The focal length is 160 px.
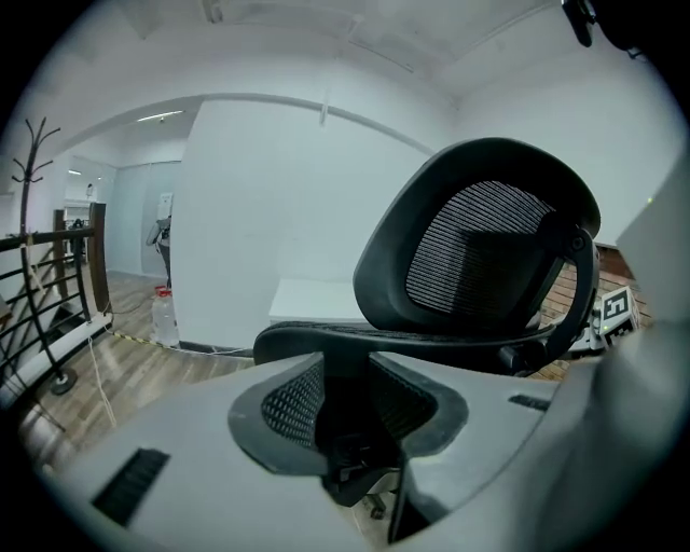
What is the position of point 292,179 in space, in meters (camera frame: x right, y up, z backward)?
(-0.388, 0.684, -1.044)

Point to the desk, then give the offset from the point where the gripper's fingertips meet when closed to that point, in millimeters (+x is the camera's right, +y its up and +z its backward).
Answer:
[314, 301], offset (-180, -91, -739)

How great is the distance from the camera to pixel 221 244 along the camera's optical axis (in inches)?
39.19

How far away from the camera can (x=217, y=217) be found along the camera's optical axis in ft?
3.099

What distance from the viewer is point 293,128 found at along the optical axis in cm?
94.3

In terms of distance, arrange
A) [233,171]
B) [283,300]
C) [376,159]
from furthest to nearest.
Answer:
[376,159] → [233,171] → [283,300]

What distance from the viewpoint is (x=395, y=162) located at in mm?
1226

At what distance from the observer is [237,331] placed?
116.2 cm

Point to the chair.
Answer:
(485, 249)

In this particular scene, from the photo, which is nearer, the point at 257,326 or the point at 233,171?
the point at 233,171

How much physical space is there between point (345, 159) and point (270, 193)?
0.631 m

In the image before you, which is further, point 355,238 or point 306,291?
point 355,238

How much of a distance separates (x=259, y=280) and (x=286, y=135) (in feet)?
3.652

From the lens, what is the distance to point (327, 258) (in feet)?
4.108

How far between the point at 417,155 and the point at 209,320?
234.6cm

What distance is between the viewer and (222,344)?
1.141m

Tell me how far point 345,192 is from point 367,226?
32.2cm

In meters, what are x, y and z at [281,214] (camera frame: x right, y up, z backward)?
(-0.463, 0.433, -1.081)

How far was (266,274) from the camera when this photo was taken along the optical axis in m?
1.143
